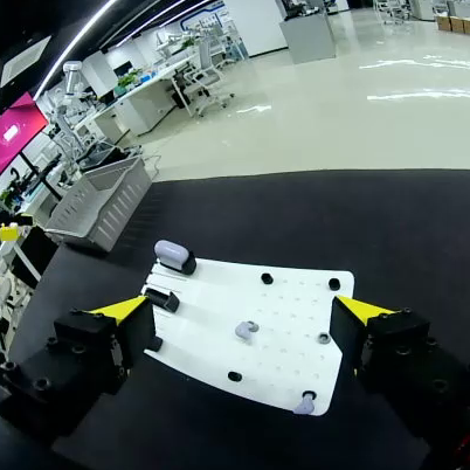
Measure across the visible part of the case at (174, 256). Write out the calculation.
Actual size ≈ 6.1 cm
Edge pixels: (154, 249), (196, 265)
Apparent size = √((196 - 154)² + (265 - 249)²) = 45 px
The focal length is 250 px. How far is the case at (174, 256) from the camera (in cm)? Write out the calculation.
Depth = focal length · actual size / apparent size = 250 · 6.1 / 45 = 33.9 cm
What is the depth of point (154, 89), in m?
3.52
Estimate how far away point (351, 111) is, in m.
1.89
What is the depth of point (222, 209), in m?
0.42
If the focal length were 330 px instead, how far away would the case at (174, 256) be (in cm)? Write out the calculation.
Depth = focal length · actual size / apparent size = 330 · 6.1 / 45 = 44.7 cm
